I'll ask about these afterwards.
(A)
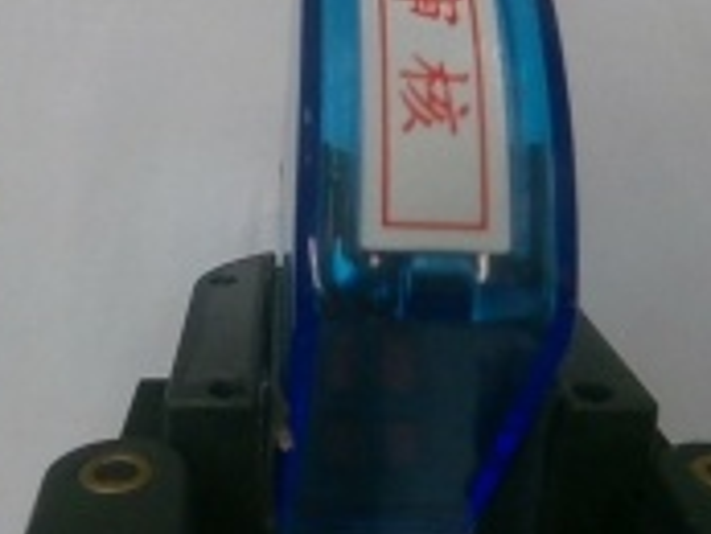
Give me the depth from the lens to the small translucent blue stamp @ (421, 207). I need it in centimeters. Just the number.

7.1

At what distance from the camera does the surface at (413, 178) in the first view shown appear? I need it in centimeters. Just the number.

7.2

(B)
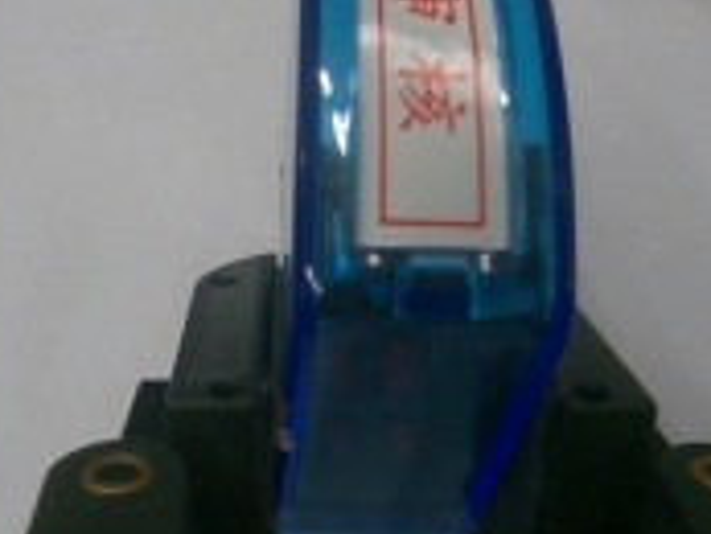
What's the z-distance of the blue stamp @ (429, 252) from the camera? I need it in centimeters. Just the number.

7.1

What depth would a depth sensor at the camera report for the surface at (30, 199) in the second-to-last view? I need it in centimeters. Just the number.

12.7

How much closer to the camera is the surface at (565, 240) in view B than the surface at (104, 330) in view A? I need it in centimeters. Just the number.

4.5

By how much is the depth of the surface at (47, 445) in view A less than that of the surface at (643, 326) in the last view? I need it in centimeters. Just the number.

5.0

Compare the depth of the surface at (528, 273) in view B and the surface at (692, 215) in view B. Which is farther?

surface at (692, 215) in view B

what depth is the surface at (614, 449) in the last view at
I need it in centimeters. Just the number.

7.8

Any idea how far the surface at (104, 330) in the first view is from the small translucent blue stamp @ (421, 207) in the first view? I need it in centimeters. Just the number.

6.3

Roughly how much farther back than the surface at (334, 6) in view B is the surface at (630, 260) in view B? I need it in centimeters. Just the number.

9.0

